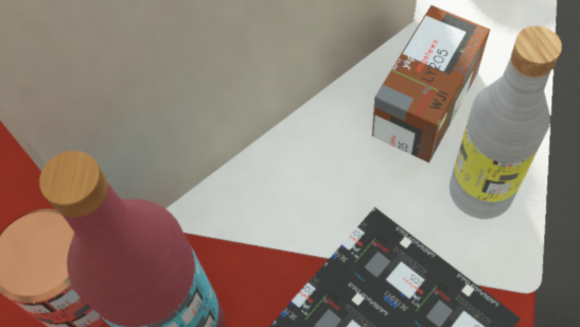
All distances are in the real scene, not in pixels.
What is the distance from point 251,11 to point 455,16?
0.726ft

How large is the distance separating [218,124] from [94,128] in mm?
140

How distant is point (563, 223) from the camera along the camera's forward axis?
1333 mm

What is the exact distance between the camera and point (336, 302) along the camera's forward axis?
0.63 m

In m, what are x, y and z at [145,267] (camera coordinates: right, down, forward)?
(-0.086, 0.062, 0.456)

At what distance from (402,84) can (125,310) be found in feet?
1.05

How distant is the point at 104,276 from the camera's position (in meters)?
0.45

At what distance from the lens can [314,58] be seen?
0.69 meters

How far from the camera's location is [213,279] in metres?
0.67

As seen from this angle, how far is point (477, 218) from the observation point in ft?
2.23

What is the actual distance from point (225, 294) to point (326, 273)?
9.3cm

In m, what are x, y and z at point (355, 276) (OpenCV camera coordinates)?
(0.056, 0.095, 0.638)

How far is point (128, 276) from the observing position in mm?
453

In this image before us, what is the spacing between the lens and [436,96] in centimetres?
65.3
